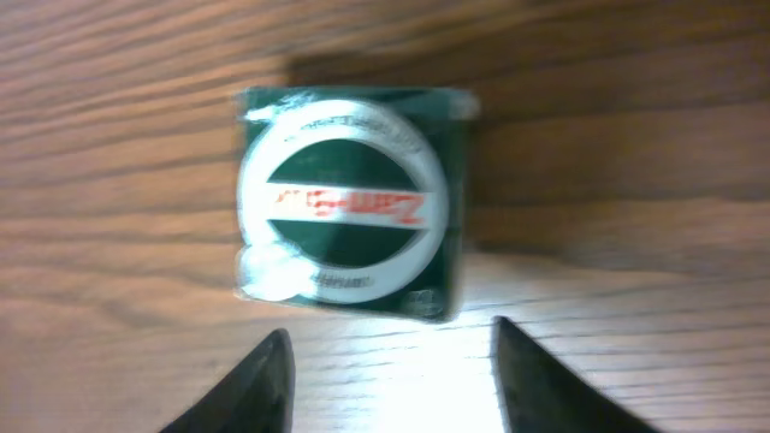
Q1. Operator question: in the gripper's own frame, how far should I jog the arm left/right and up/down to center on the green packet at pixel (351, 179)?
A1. 8 mm to the left and 37 mm up

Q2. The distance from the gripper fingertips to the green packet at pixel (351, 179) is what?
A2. 45 mm

